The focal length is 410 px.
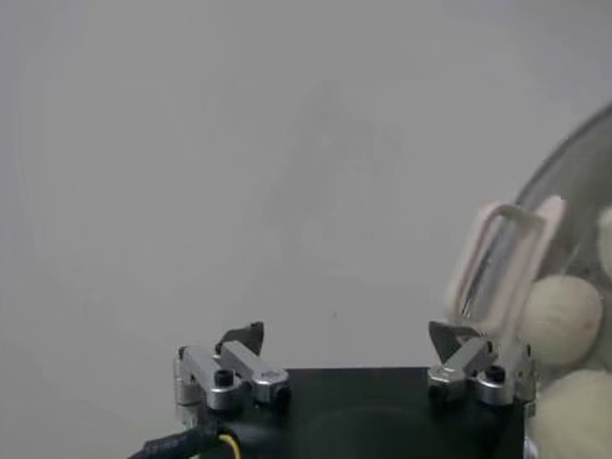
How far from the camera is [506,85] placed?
61.4cm

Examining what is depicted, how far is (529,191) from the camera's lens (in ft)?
1.178

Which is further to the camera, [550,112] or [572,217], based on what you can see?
[550,112]

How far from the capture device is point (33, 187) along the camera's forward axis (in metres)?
0.630

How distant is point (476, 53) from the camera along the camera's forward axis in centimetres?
62.1

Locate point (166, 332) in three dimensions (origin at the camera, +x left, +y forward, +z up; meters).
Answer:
(0.200, 0.596, -0.148)

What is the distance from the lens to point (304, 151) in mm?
615

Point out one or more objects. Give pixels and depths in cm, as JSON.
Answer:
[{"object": "handle", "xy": [506, 263], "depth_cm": 37.1}]

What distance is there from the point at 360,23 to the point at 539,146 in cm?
33.2

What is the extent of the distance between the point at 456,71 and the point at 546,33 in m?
0.159

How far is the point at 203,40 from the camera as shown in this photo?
64.1 cm

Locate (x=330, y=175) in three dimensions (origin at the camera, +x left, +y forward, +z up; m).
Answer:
(-0.038, 0.610, 0.080)

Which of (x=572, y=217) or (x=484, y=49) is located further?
(x=484, y=49)

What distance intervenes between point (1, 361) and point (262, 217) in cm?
42.7

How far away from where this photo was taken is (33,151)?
24.99 inches

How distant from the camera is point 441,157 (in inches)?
23.90

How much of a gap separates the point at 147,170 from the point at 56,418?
37.6 cm

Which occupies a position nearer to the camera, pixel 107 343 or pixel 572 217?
pixel 572 217
